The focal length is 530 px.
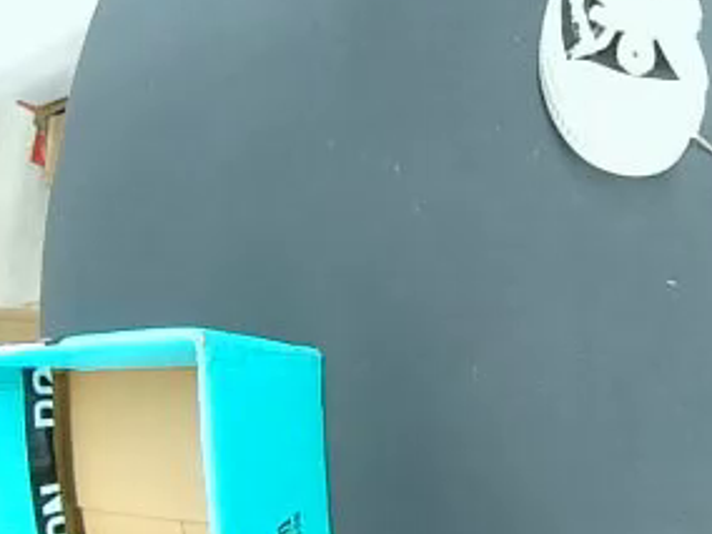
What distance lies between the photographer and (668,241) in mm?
287

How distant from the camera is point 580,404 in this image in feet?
0.929

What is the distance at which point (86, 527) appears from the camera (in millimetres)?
340

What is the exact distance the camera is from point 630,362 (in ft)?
0.920

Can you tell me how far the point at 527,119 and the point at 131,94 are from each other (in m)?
0.315

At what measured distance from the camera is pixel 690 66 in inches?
9.80

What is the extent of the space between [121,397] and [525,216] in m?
0.300

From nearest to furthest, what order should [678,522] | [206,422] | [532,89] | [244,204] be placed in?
1. [206,422]
2. [678,522]
3. [532,89]
4. [244,204]

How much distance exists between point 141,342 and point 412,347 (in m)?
0.168

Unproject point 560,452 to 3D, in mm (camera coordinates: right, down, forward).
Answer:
(119, 108, 281)

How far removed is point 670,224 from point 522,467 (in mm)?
179

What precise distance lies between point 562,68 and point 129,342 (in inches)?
10.73

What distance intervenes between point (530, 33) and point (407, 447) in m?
0.289

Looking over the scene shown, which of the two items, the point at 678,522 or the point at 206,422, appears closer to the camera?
the point at 206,422

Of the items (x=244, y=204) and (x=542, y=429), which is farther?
(x=244, y=204)

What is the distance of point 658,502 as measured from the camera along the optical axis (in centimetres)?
26.0

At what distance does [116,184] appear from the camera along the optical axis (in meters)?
0.391

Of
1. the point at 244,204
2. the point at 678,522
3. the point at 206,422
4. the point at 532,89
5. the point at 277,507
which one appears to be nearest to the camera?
the point at 206,422

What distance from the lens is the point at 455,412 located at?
0.300 meters

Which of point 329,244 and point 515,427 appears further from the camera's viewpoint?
point 329,244

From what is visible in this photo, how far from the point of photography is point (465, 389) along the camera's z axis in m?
0.301

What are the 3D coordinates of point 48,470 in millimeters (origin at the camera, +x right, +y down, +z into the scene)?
(-229, 126, 315)

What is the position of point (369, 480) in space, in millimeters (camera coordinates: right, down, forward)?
(5, 129, 306)
